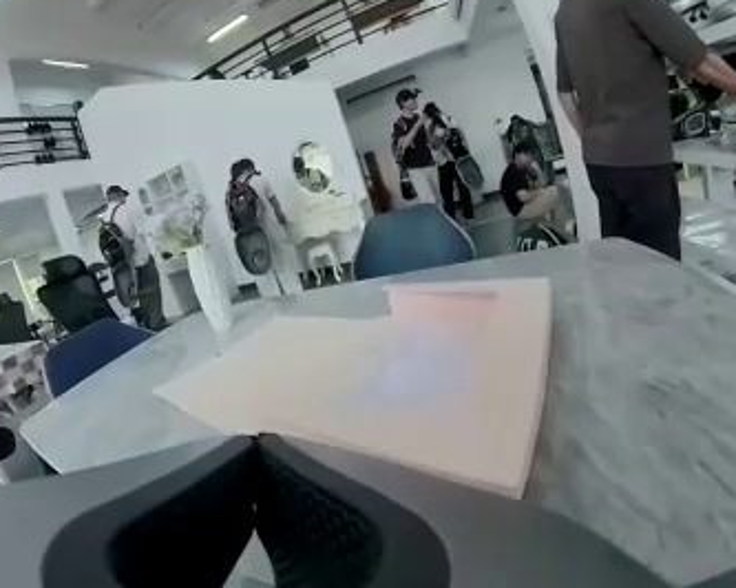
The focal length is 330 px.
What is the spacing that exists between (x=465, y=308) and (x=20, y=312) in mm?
4060

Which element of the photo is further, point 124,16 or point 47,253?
point 47,253

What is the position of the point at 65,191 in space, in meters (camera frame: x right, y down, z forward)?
(-4.439, -1.571, 3.518)

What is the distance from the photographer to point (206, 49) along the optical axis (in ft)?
21.322

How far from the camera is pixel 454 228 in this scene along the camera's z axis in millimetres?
1270

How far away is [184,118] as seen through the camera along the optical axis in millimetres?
3449

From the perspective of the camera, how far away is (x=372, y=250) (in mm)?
1333

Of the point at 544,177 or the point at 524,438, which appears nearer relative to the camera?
the point at 524,438

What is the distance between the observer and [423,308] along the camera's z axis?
1.711 ft

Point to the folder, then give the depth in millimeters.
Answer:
(394, 361), 411 millimeters

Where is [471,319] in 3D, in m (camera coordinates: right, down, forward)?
(0.138, 0.034, 0.461)

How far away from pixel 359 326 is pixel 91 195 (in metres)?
6.130

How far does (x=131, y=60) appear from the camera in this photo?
15.574 feet

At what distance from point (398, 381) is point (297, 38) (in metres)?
6.149

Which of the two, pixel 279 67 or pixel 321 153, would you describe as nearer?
pixel 321 153

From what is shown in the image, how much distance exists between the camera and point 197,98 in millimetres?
3355

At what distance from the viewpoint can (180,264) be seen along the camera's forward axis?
393.6 cm

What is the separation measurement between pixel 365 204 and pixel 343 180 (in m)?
0.369
